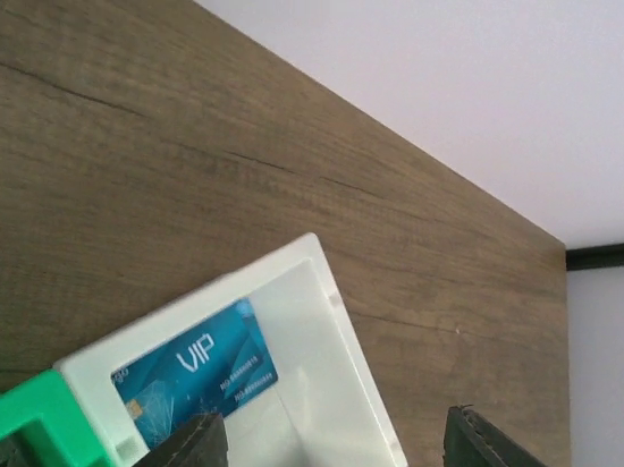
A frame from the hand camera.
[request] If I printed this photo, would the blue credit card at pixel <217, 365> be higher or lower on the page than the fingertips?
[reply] higher
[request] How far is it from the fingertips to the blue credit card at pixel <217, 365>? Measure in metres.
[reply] 0.157
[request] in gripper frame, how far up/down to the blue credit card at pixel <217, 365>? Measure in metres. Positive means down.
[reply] 0.072
